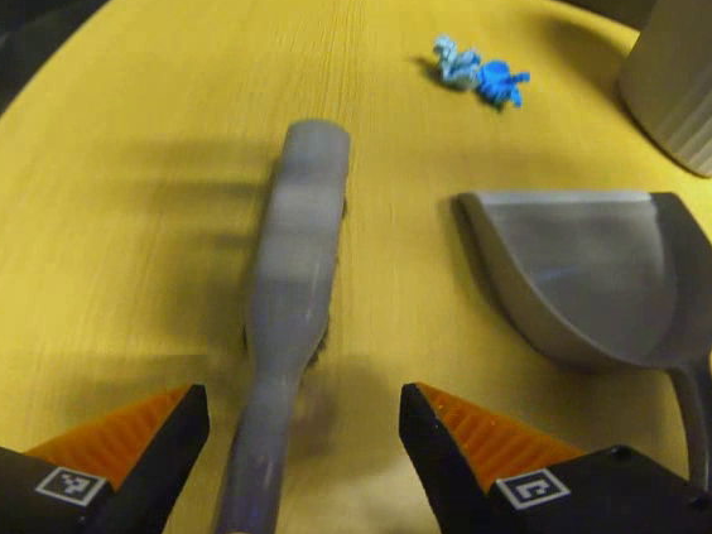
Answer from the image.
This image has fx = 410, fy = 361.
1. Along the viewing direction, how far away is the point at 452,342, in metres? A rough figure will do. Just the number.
0.21
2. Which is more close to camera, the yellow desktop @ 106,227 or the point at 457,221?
yellow desktop @ 106,227
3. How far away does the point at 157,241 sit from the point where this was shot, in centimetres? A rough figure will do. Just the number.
21
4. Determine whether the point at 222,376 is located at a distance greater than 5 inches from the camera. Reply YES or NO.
YES
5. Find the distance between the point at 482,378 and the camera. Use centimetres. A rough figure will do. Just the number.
20
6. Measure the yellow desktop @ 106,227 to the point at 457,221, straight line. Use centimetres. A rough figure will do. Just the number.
21
